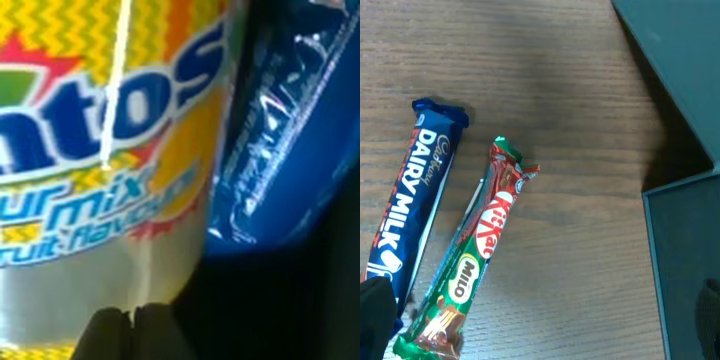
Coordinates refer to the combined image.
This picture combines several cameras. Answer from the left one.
What's the distance to the point at (158, 329) from the camera position?
=> 8.4 cm or so.
How far away from the viewer does the point at (261, 163) sit?
=> It's about 12.6 cm away.
If I'm looking through this camera, how far away is the point at (341, 284)?
=> Depth: 13.8 cm.
Give the depth of the point at (356, 101) relative to the camera.
=> The point at (356, 101) sits about 11.4 cm away.
Determine the distance from the point at (322, 133) to the point at (341, 284).
=> ~3.4 cm
The point at (322, 133) closer than 20 cm to the lens? Reply YES or NO.
=> YES.
